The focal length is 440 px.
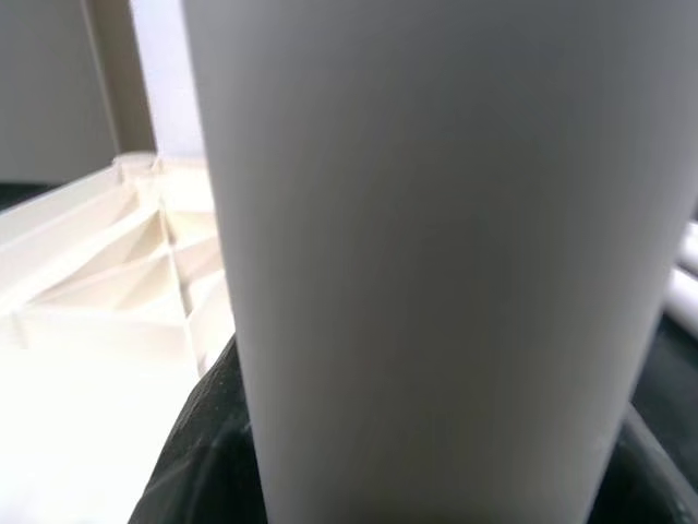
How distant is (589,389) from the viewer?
0.054 metres

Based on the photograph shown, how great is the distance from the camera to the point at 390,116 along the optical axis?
0.040m

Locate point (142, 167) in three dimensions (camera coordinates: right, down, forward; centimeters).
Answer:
(-21.5, -9.4, 45.3)

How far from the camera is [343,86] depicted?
39 mm

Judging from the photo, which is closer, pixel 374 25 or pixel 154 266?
pixel 374 25

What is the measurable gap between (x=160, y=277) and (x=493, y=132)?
27.6 cm

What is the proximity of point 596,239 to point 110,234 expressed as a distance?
35.4 centimetres

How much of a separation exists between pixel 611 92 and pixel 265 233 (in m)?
0.036

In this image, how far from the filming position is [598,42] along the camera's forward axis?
38mm

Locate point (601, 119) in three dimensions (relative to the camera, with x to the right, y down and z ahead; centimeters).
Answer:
(2.3, -1.3, 4.0)

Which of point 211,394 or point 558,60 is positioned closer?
point 558,60

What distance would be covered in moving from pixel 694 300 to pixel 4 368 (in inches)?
14.64

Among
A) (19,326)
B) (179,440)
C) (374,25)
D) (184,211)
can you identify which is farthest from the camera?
(184,211)

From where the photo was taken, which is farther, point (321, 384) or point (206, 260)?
point (206, 260)

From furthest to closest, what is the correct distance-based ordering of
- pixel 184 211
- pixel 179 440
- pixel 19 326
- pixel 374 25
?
1. pixel 184 211
2. pixel 19 326
3. pixel 179 440
4. pixel 374 25

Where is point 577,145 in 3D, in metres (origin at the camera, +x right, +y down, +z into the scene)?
(0.021, -0.010, 0.041)

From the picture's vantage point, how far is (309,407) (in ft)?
0.181

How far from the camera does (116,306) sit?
25.1 centimetres

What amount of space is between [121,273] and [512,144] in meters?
0.293

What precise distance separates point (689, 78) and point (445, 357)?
0.036 m

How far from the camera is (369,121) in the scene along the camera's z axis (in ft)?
0.131

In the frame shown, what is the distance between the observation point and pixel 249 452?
6.0 centimetres

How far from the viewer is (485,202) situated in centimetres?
4.2
